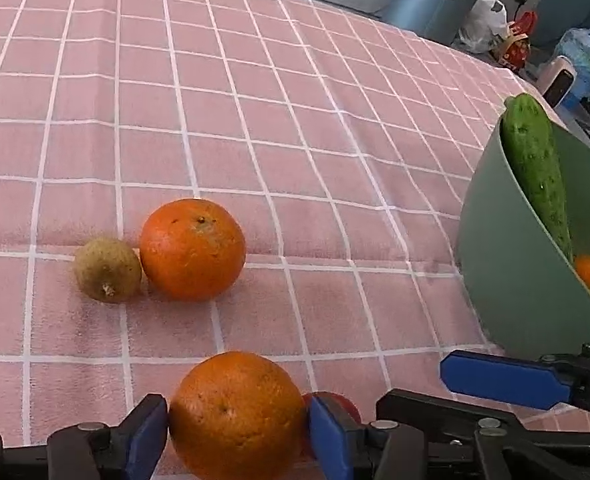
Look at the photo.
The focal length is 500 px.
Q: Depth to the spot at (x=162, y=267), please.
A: Around 18.2 cm
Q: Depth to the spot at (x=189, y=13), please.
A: Around 37.1 cm
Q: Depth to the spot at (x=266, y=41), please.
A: Around 38.3 cm
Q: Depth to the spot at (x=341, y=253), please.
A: Around 25.8 cm
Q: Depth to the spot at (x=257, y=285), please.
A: Around 22.4 cm
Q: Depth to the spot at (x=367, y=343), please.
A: Around 22.8 cm
